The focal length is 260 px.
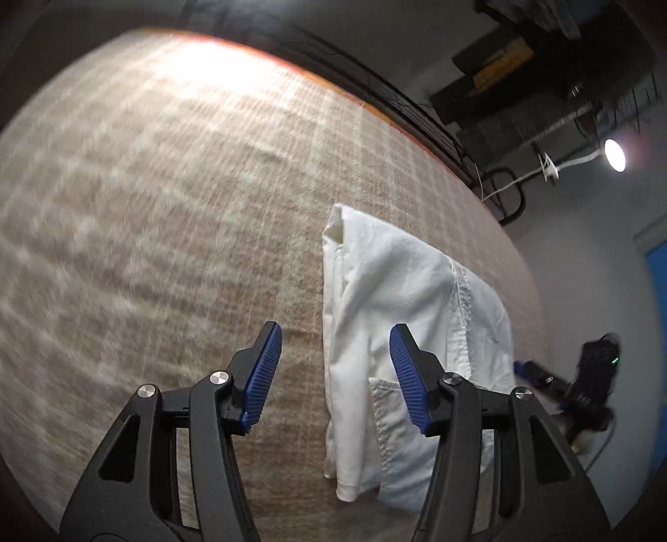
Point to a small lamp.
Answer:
(615,155)

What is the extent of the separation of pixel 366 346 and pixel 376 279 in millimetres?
47

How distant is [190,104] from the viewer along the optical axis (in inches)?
6.18

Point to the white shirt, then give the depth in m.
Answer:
(399, 316), 0.175 m

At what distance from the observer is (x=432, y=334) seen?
0.600 ft

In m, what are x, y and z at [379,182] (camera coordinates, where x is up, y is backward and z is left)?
(0.095, -0.275, -0.051)

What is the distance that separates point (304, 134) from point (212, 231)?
14.4 centimetres

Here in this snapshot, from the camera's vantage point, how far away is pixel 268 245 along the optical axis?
0.160 m

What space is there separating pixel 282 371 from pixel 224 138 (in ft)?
0.560

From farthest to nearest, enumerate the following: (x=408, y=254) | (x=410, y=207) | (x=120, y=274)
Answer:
(x=410, y=207) > (x=408, y=254) > (x=120, y=274)

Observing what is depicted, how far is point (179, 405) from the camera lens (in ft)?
0.211

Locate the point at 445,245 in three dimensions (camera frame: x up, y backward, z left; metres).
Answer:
(0.029, -0.314, -0.145)

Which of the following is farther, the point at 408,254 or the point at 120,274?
the point at 408,254

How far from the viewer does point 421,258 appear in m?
0.201

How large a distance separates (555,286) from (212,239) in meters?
1.555

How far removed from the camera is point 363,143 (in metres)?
0.284

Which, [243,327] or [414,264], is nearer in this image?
[243,327]

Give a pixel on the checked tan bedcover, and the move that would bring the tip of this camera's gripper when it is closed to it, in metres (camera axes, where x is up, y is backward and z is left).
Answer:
[166, 200], offset (0.075, 0.004, 0.100)

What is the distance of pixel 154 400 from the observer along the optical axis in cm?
5.9

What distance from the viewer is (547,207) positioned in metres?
1.129
